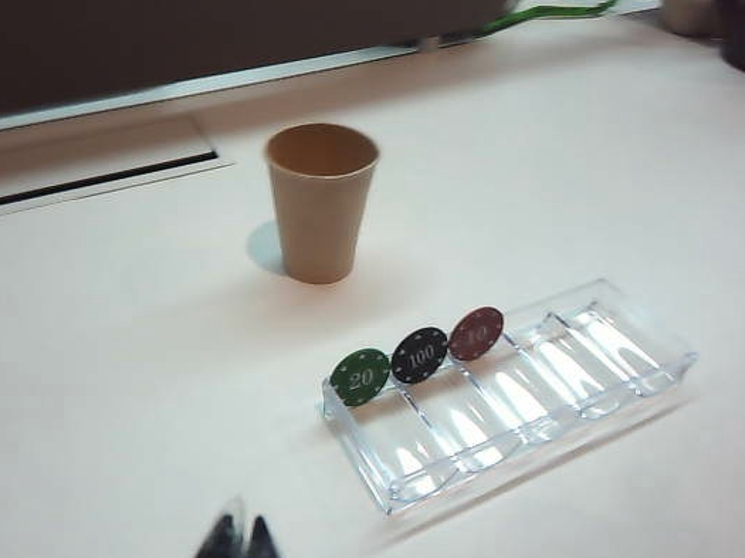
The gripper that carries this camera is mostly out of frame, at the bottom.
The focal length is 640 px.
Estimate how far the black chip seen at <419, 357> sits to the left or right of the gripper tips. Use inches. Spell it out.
Right by three inches.
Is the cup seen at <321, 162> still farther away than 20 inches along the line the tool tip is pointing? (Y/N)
N.
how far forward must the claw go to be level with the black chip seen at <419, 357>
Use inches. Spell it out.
Ten inches.
